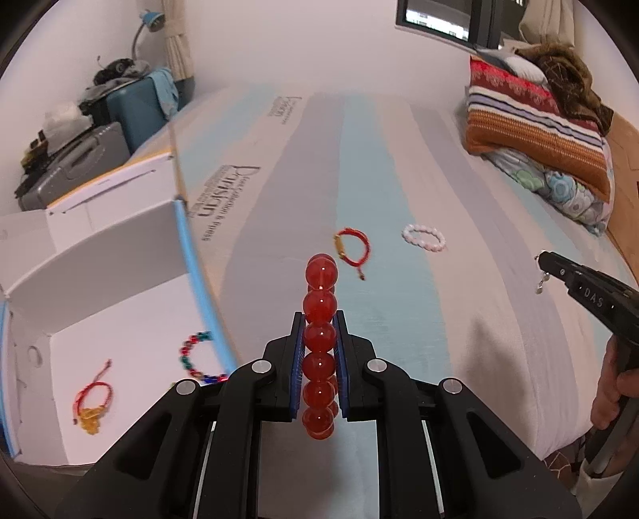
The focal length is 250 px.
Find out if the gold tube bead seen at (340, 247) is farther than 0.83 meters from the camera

Nope

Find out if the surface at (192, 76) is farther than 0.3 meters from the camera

Yep

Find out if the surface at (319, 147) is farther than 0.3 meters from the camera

Yep

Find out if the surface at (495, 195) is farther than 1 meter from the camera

Nope

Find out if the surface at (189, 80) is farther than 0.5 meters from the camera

Yep

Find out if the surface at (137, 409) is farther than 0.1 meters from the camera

Yep

